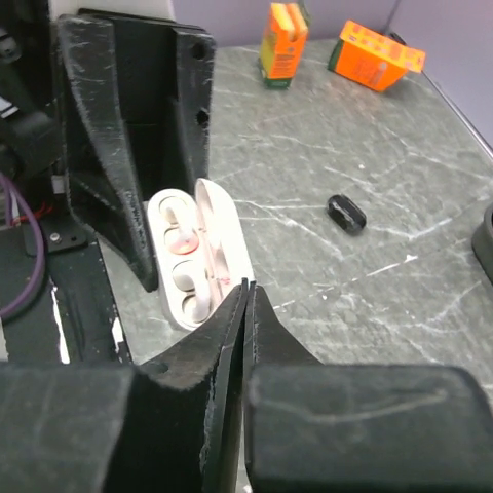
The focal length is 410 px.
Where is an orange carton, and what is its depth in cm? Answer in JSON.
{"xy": [370, 59], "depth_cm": 74.5}
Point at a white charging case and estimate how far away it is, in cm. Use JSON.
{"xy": [200, 276], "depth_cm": 17.8}
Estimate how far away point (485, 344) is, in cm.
56.3
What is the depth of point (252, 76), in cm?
73.7
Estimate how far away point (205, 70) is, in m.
0.20
